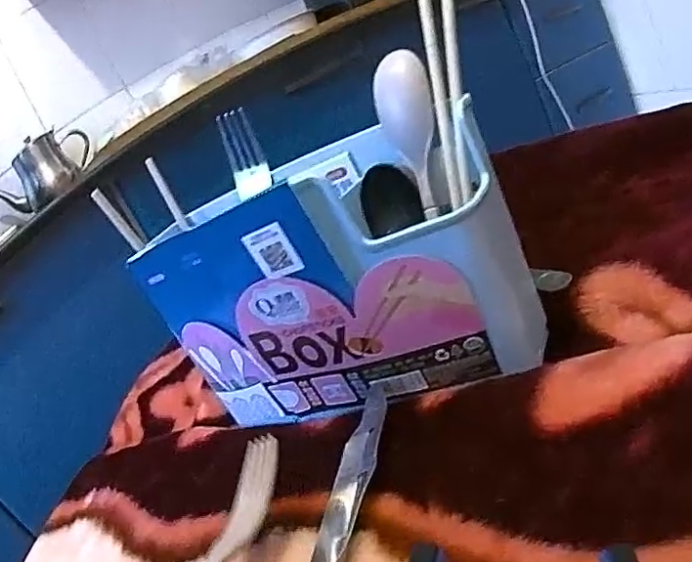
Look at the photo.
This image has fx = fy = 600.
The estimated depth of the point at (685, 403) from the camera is 17.8 cm.
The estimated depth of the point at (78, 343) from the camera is 74.5 cm.
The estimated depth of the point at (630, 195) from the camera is 33.9 cm.
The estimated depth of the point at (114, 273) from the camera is 77.3 cm.
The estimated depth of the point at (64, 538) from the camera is 35.9 cm.
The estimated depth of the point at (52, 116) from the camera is 115.9 cm.
